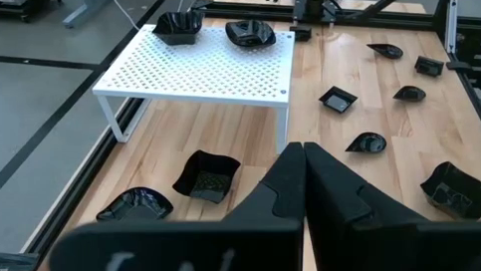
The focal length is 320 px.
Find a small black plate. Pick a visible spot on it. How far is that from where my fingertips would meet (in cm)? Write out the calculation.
Where the fingertips would meet: at (305, 160), depth: about 11.0 cm
Small black plate: at (338, 100), depth: about 70.0 cm
Ahead = object depth - fingertip depth = 70.0 - 11.0 = 59.0 cm
Right of the fingertips: about 12.5 cm
Down from the fingertips: about -2.7 cm
Straight-line distance = sqrt(ahead^2 + right^2 + down^2) = sqrt(59.0^2 + 12.5^2 + (-2.7)^2) = 60.4 cm
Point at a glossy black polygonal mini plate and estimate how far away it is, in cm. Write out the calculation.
Pixel: (205, 180)
Opposite edges: (184, 166), (230, 186)
Apparent size = sqrt((230 - 184)^2 + (186 - 166)^2) = 50 px
True size: about 8.2 cm
Distance from the camera = focal length * true size / apparent size = 320 * 8.2 / 50 = 52.5 cm
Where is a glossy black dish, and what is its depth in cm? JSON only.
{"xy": [457, 193], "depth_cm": 50.6}
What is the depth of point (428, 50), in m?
0.87
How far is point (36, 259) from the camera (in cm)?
42.4
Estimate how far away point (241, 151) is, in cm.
60.3
